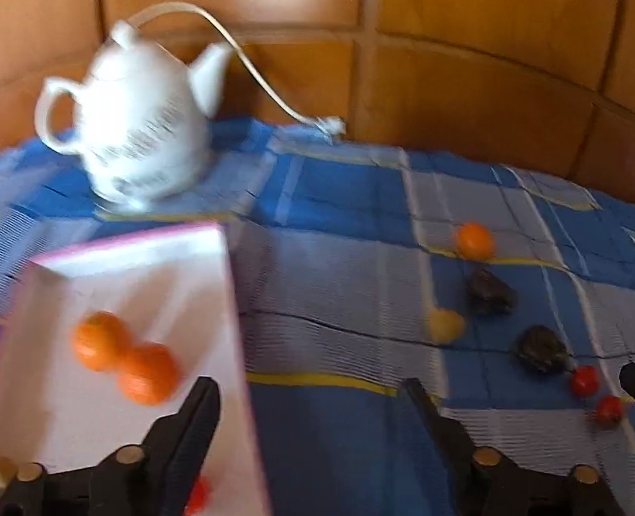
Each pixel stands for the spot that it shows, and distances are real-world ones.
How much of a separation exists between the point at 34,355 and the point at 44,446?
8.1 cm

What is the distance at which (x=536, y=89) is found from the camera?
42.2cm

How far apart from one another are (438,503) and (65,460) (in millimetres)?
219

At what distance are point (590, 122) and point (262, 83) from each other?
0.508 metres

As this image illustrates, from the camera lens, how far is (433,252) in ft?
1.073

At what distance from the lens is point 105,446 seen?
17.0 centimetres

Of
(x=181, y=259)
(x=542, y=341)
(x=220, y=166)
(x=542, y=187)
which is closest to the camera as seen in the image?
(x=542, y=341)

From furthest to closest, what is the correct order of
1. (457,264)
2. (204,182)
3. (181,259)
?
(204,182)
(457,264)
(181,259)

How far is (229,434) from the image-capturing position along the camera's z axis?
0.610ft

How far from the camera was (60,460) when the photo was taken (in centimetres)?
15.6

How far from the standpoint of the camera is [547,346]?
22.4 cm

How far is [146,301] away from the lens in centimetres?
25.8

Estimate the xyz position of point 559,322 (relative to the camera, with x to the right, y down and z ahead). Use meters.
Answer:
(0.221, 0.054, 0.270)

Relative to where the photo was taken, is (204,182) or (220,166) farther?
(220,166)

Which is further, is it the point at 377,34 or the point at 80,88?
the point at 377,34

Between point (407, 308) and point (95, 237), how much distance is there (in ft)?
1.012

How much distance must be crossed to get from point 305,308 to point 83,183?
348mm

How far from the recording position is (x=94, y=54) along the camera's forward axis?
16.59 inches

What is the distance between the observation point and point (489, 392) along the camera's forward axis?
220mm

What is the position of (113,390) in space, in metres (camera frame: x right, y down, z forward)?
(-0.135, 0.086, 0.199)

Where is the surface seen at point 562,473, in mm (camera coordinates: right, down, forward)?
(168, 140, 168)

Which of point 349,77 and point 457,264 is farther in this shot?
point 349,77

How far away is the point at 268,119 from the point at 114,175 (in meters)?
0.255
